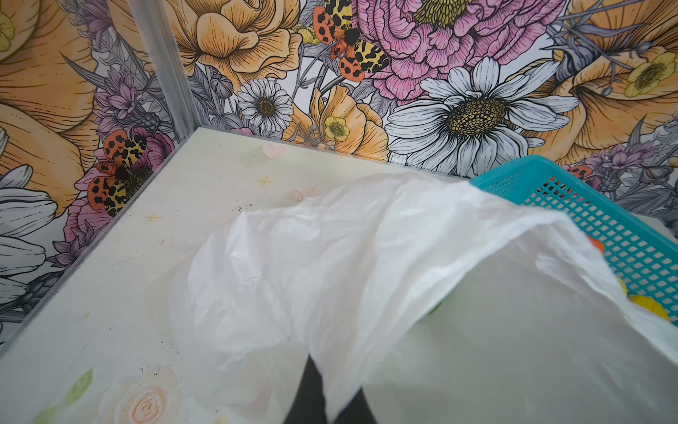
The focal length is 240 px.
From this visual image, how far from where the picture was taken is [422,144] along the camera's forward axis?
547mm

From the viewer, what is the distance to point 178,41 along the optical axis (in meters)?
0.469

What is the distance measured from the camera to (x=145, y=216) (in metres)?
0.403

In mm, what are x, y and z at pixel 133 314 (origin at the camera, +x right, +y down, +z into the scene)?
(-260, 137, 315)

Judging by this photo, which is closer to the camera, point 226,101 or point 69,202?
point 69,202

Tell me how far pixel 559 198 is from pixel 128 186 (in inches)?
32.54

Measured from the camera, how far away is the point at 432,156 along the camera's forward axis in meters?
0.563

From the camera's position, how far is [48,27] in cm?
30.1

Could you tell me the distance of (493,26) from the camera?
0.383 m

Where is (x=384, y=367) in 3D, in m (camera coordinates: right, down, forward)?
(0.071, 0.199, 0.309)

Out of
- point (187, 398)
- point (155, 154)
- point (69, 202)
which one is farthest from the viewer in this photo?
point (155, 154)

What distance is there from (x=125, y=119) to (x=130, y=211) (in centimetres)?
15.9

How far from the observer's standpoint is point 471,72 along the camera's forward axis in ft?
1.420

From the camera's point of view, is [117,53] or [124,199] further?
[124,199]

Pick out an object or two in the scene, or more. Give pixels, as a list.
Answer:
- crumpled white plastic bag (330, 264)

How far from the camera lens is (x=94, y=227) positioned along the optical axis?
0.411 meters

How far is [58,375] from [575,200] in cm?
79.2

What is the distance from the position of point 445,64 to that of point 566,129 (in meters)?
0.285
